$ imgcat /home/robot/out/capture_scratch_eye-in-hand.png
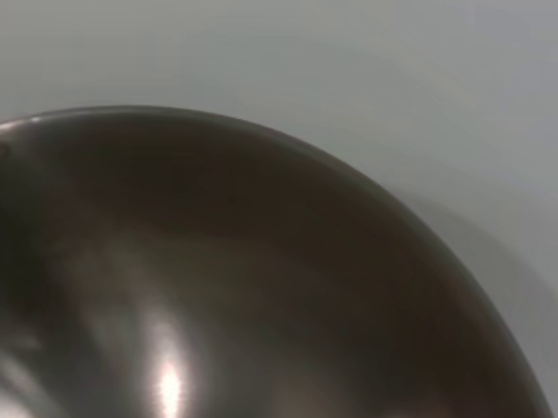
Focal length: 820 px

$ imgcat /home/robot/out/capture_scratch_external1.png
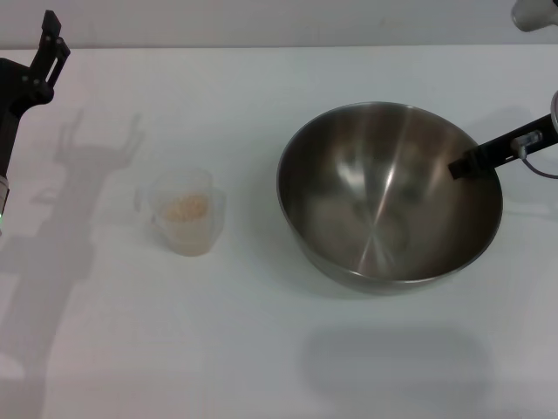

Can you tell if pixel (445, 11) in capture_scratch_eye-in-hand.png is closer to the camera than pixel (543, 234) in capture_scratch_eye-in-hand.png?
No

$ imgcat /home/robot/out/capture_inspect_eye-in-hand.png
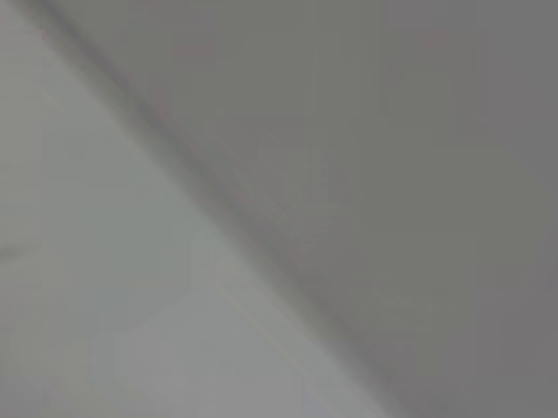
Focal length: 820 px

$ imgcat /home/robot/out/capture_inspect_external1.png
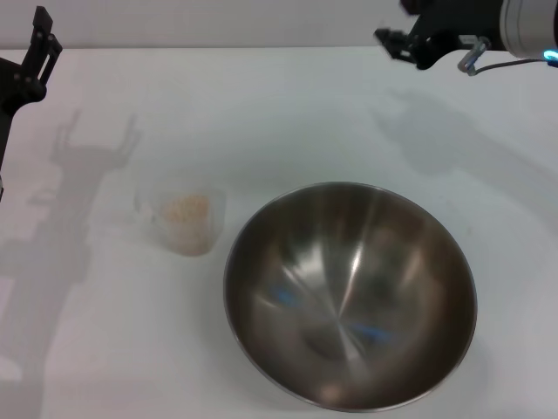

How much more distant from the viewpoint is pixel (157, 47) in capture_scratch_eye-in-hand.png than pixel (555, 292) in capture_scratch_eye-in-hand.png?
By about 6.3 cm.

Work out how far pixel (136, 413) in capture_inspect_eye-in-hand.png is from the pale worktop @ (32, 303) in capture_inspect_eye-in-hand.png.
I'd say 8.1 cm.

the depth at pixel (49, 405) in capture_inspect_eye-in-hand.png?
Close to 39.8 cm.

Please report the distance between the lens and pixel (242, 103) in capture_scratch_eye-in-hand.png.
32.3 cm.

